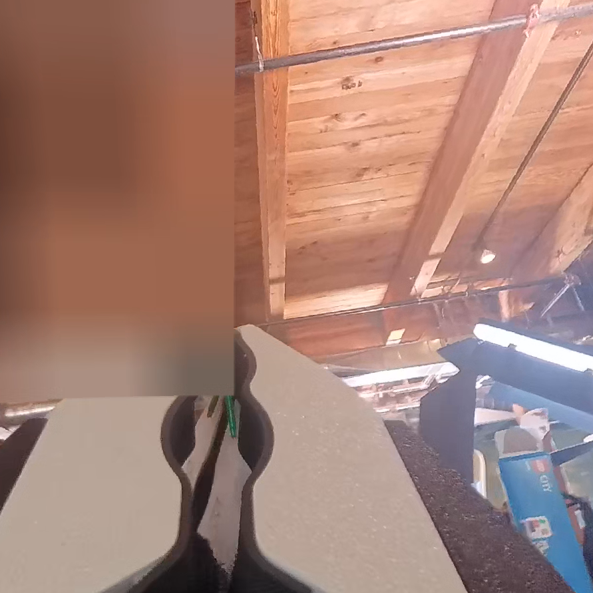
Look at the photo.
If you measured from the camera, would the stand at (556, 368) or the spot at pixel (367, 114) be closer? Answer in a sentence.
Weighing the stand at (556, 368) against the spot at pixel (367, 114) for camera distance, the nearer is the stand at (556, 368).

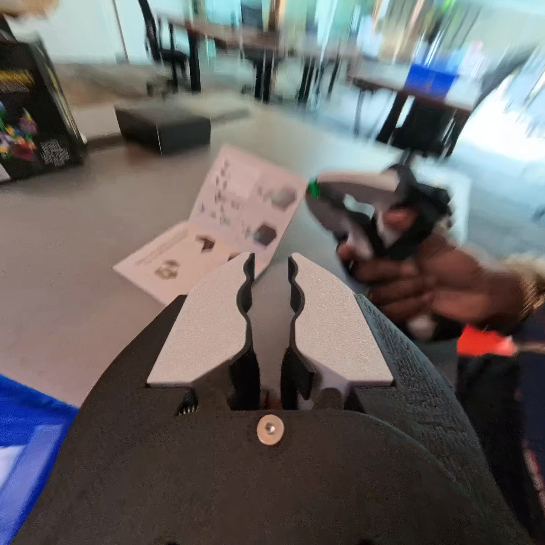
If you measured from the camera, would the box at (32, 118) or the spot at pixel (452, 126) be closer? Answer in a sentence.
Weighing the box at (32, 118) against the spot at pixel (452, 126) for camera distance, the nearer is the box at (32, 118).

